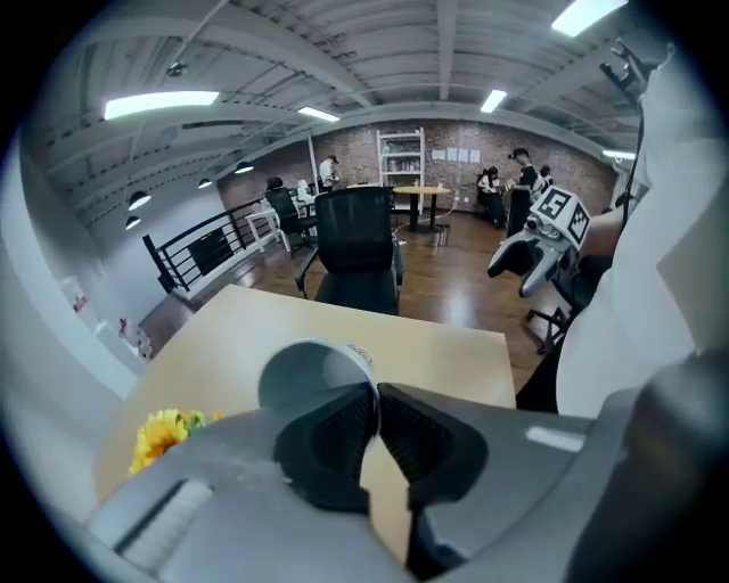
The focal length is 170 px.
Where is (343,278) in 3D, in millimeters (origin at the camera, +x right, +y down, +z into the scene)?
(-164, -104, 1114)

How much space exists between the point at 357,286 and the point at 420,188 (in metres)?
2.472

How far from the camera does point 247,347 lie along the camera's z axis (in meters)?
0.372

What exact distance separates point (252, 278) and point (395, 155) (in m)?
3.703

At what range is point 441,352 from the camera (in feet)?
1.074

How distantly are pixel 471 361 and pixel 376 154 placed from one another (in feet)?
14.619

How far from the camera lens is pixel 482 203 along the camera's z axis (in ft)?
10.328

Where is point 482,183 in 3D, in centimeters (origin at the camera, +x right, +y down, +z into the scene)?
(235.0, -228.6, 281.4)

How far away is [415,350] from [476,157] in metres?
4.538

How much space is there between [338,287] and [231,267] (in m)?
2.960

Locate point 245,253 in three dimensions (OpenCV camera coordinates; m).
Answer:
(-2.442, -0.814, 2.949)

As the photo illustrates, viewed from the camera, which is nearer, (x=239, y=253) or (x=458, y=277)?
(x=458, y=277)

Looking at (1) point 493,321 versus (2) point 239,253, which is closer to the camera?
(1) point 493,321

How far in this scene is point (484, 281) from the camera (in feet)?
5.306

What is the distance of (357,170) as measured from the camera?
3.573 meters

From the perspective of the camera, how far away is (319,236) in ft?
3.389

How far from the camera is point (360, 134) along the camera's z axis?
10.067ft

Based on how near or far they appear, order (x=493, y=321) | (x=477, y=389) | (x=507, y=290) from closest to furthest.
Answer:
(x=477, y=389), (x=493, y=321), (x=507, y=290)

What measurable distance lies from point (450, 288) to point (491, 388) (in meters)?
1.475

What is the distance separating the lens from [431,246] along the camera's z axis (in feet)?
7.601

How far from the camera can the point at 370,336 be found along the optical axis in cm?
37.8

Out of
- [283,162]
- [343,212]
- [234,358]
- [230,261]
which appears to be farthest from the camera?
[283,162]

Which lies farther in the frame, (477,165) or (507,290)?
(477,165)
